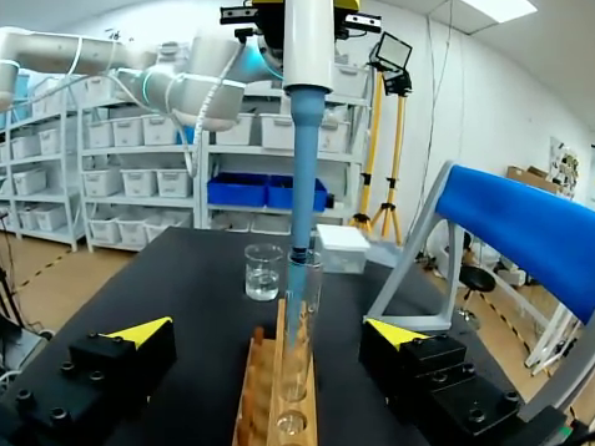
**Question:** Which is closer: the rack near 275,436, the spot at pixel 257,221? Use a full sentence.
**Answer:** Between the rack near 275,436 and the spot at pixel 257,221, the one more in the foreground is the rack near 275,436.

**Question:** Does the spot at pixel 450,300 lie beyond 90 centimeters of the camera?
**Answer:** No

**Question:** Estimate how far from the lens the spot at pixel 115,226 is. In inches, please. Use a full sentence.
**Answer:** From the lens, the spot at pixel 115,226 is about 71.9 inches away.

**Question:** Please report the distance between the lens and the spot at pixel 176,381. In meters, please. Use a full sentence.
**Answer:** The range from the camera to the spot at pixel 176,381 is 0.245 meters.

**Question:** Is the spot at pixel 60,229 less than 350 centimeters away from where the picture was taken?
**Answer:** Yes

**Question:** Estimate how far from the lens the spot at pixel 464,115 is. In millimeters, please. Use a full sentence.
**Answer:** In camera coordinates, the spot at pixel 464,115 has a depth of 2247 millimeters.

